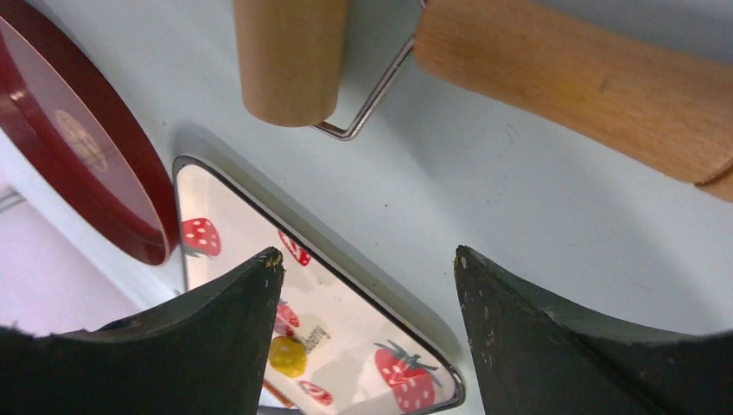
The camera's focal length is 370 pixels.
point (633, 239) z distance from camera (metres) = 0.14
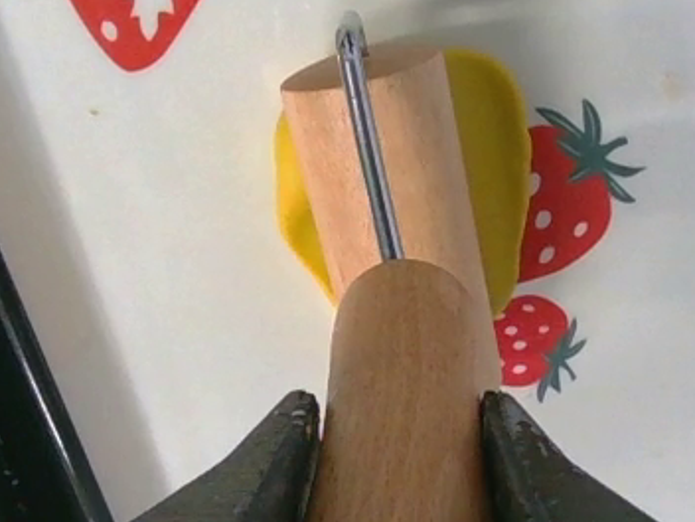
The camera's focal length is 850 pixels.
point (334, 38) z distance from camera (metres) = 0.23
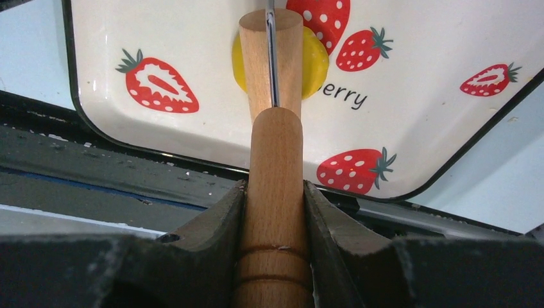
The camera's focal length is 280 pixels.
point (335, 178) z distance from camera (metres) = 0.30
